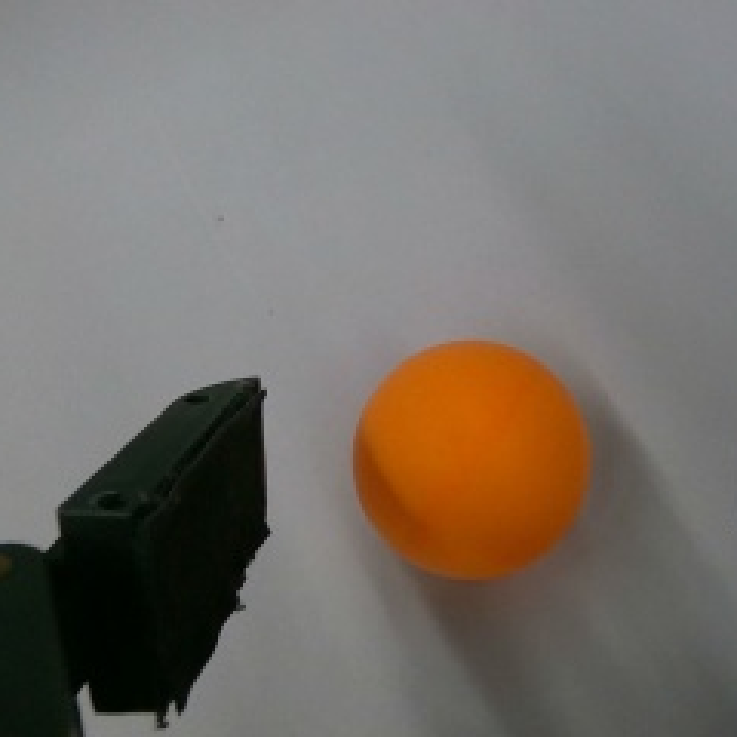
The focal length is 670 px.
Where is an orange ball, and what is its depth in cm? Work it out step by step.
Location: (474, 437)
Edge pixels: (388, 542), (555, 374)
Apparent size = √((555 − 388)² + (542 − 374)²) = 237 px
Real size ≈ 3.8 cm
Depth = focal length × real size / apparent size = 670 × 3.8 / 237 = 10.7 cm
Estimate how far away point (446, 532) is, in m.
0.101
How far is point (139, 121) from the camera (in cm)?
18.0
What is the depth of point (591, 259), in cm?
14.9
